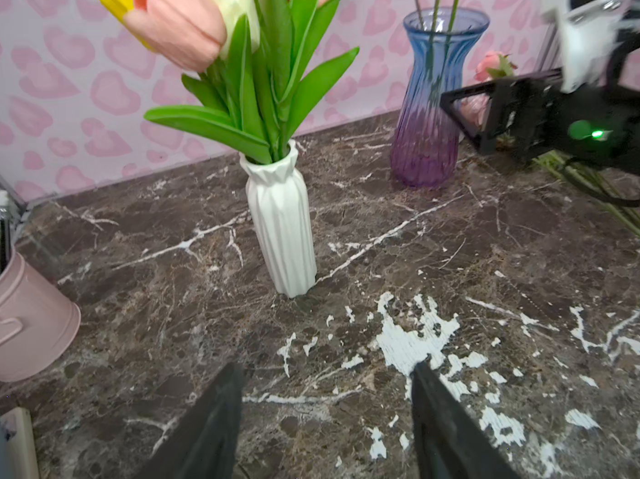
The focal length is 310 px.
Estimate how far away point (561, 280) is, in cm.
36.8
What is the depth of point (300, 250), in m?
0.327
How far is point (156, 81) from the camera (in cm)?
52.7
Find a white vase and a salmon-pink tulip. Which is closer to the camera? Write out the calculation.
White vase: at (276, 183), depth ≈ 26.9 cm
Salmon-pink tulip: at (175, 18), depth ≈ 13.5 cm
Comparison: 13.5 < 26.9
Closer to the camera: salmon-pink tulip
